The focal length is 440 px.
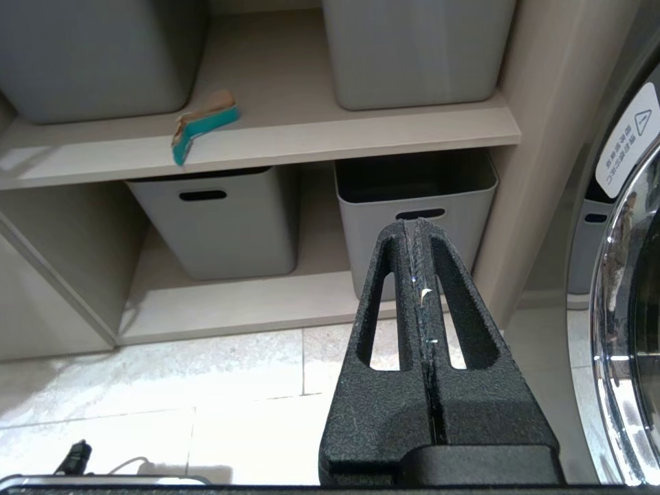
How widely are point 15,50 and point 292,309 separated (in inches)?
23.01

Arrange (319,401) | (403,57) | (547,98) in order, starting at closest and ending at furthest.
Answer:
(547,98) → (403,57) → (319,401)

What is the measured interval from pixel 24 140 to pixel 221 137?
0.919ft

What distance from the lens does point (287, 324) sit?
0.909 metres

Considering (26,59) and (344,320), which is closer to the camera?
(26,59)

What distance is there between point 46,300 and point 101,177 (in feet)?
1.001

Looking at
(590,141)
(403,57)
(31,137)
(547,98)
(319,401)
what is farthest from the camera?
(319,401)

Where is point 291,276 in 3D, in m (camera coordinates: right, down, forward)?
(-0.082, 0.061, 0.960)

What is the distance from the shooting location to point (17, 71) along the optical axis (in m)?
0.600

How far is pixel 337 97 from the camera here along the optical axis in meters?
0.617

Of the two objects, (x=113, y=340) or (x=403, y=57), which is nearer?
(x=403, y=57)

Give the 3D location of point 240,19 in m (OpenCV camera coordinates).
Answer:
(-0.167, -0.433, 0.849)

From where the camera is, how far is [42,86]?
61.9 centimetres

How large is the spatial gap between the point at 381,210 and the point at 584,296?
0.329 meters

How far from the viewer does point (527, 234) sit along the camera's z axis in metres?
0.620

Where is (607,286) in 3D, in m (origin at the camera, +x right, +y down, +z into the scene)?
(0.258, 0.036, 0.383)

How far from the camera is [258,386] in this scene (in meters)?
0.851

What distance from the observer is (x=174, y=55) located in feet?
2.074

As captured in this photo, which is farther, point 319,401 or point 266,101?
point 319,401

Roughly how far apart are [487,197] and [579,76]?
25.3 cm

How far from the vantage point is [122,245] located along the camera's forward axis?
37.47 inches

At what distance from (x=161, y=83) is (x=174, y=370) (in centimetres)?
54.3

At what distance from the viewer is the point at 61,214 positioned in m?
0.769
